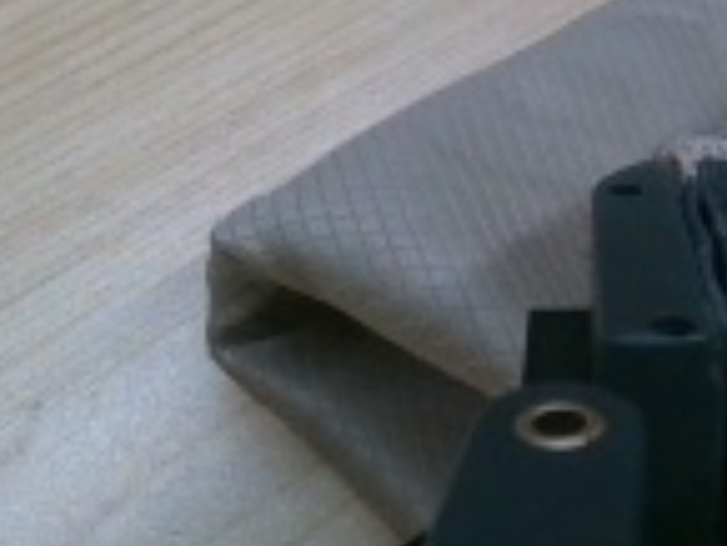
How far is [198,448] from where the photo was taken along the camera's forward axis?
16.6cm

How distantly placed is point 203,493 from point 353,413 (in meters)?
0.02

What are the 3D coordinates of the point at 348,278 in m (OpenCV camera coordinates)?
(-0.001, 0.000, 0.146)

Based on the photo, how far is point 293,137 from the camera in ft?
0.64

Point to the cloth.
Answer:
[473,212]

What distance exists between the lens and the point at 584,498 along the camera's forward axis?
6.6 cm

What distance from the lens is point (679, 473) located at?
0.08 meters

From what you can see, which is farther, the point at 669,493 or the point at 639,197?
the point at 639,197

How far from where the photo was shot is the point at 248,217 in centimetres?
16.2

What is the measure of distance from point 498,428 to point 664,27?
152 millimetres

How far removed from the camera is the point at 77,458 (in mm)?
165

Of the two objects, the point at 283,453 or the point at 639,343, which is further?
the point at 283,453

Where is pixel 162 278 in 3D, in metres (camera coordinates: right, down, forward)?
(-0.030, 0.000, 0.180)

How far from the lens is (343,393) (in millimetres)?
167

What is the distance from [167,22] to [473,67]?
2.20 inches

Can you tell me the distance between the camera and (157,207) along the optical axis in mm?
186

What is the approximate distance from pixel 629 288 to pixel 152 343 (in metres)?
0.10

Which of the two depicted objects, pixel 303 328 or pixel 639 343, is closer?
pixel 639 343
